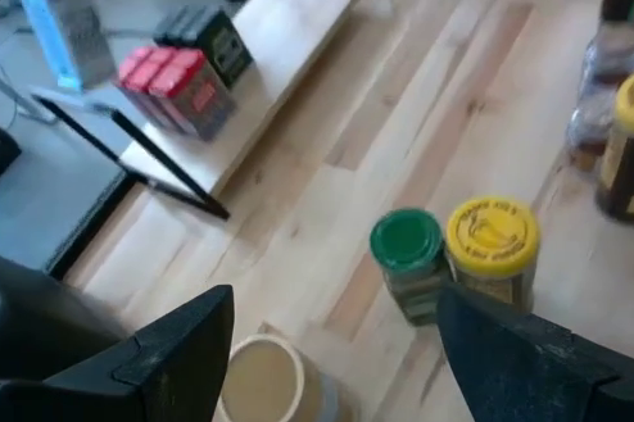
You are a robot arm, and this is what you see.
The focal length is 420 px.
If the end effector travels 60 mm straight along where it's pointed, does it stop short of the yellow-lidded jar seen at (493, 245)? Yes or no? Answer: yes
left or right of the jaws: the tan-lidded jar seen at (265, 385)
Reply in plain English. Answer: left
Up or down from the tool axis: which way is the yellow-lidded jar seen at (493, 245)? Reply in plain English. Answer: It's down in the gripper's frame.
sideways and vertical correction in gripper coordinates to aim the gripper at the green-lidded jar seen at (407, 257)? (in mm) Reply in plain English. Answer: You'd move 59 mm right and 46 mm down.
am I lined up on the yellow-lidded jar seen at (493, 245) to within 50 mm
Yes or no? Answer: no
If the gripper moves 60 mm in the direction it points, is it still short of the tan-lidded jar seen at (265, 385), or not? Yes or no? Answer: yes
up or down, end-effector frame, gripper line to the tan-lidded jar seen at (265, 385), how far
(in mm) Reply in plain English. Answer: Nudge it 117 mm down.
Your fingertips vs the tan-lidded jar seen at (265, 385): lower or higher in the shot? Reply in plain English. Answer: The fingertips are higher in the shot.
